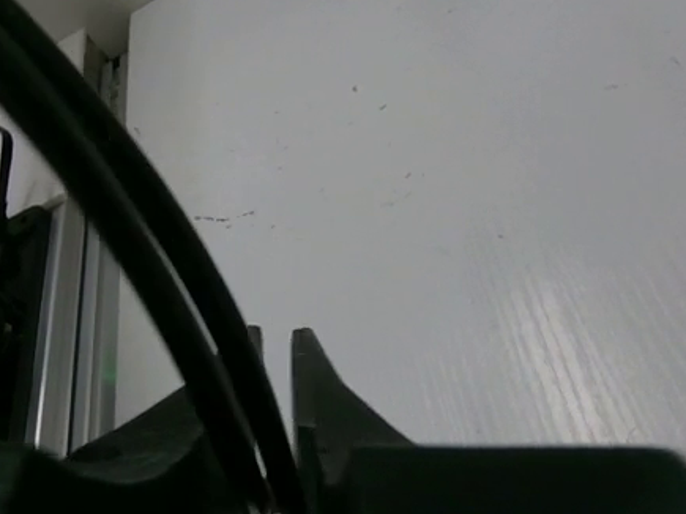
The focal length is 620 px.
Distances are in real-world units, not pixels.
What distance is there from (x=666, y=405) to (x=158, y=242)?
197mm

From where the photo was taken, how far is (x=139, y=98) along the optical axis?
1.428 ft

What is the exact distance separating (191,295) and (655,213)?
0.22 m

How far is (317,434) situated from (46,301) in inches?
12.73

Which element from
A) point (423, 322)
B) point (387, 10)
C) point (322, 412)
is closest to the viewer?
point (322, 412)

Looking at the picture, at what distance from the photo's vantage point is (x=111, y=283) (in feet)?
1.16

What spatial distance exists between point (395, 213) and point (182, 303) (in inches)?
9.07

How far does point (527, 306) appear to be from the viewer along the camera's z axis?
0.25 meters

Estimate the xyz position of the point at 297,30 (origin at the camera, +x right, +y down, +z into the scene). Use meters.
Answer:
(-0.030, -0.146, 0.400)

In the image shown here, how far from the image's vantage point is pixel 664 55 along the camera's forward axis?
28.1cm

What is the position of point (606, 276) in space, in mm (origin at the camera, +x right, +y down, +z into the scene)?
(99, 8, 240)

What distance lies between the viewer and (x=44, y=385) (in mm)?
321

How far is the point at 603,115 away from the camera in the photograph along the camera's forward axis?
0.909 feet

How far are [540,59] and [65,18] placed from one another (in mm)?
391

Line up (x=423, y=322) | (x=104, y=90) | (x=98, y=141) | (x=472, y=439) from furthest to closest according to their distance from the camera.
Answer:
(x=104, y=90), (x=423, y=322), (x=472, y=439), (x=98, y=141)

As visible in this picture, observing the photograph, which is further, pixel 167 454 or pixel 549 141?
pixel 549 141

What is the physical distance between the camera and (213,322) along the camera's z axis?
0.239ft

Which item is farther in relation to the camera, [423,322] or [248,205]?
[248,205]

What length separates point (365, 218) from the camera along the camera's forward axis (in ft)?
0.98

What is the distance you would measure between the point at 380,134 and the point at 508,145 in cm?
6.7

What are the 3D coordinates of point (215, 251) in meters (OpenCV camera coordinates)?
(-0.068, -0.003, 0.327)

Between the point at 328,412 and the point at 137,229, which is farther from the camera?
the point at 328,412

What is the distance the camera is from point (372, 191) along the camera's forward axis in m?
0.31
